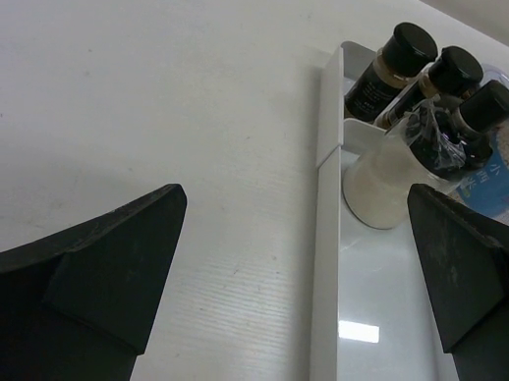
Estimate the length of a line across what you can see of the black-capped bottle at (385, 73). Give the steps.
Physical size: about 3.6 cm
Edge pixels: (370, 63), (404, 87)
Size in the image = sqrt((404 - 370)^2 + (87 - 63)^2) = 42 px
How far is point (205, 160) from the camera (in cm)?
28.8
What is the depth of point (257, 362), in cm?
22.9
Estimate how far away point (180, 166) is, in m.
0.276
